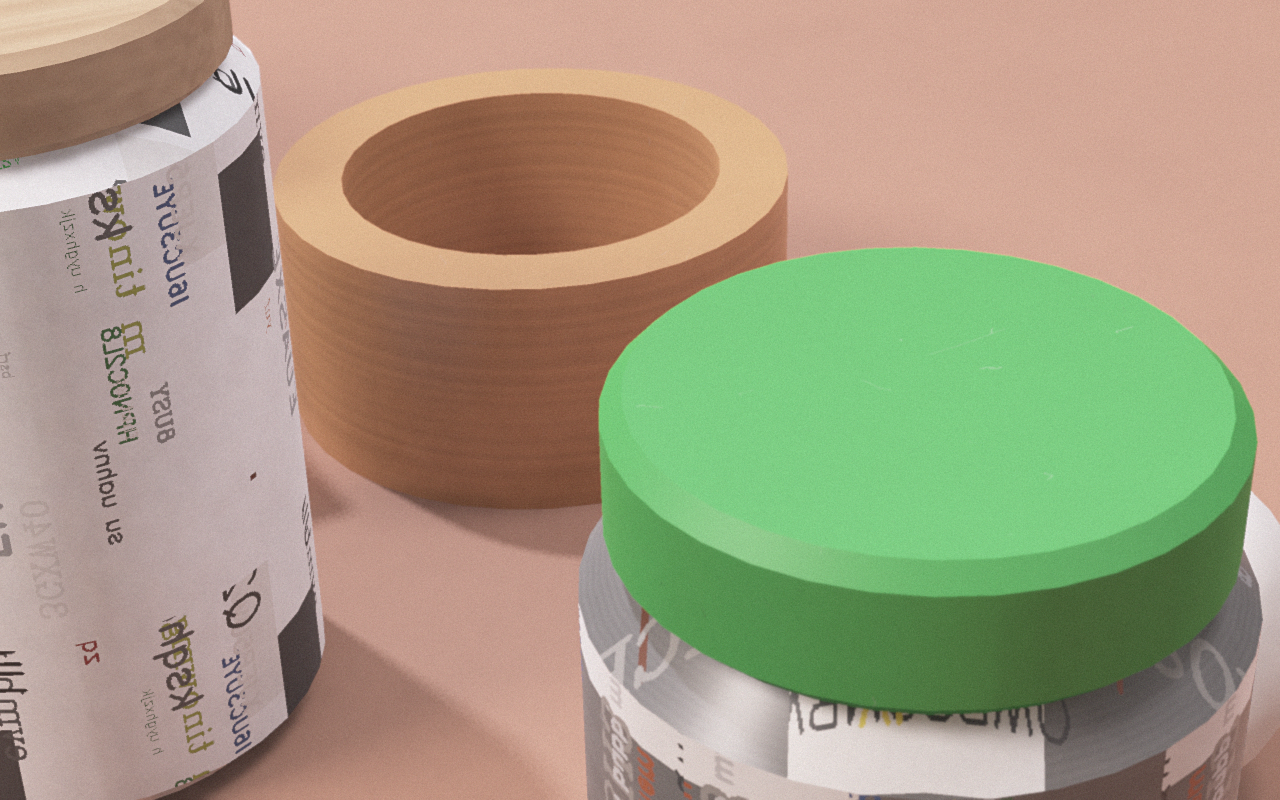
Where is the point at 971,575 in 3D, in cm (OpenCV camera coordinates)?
(2.5, 1.3, 17.5)

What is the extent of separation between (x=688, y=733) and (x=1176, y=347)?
0.055 m

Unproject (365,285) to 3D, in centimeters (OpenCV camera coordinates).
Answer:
(-5.1, -2.1, 42.7)

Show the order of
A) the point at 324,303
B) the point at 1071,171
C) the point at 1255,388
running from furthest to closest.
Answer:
1. the point at 1071,171
2. the point at 1255,388
3. the point at 324,303

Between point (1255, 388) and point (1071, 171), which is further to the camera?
point (1071, 171)

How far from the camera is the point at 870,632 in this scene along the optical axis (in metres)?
0.177

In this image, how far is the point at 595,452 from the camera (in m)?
0.437

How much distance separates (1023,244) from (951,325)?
333 millimetres

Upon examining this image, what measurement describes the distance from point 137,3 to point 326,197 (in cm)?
13.5

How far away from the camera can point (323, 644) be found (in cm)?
39.6

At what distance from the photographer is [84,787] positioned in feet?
1.178

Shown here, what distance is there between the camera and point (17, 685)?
34.8 cm

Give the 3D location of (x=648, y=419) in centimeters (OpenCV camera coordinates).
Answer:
(0.1, 0.2, 19.4)

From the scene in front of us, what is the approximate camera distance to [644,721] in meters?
0.193

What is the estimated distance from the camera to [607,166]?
1.640ft

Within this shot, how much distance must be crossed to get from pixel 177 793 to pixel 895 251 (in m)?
0.199

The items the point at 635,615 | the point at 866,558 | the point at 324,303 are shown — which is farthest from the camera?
the point at 324,303

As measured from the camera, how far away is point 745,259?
1.439ft

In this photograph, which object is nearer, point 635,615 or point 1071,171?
point 635,615

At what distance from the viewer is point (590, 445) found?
0.436m

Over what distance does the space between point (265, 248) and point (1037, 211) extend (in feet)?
0.824

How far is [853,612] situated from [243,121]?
183 millimetres

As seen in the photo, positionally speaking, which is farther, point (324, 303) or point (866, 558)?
point (324, 303)
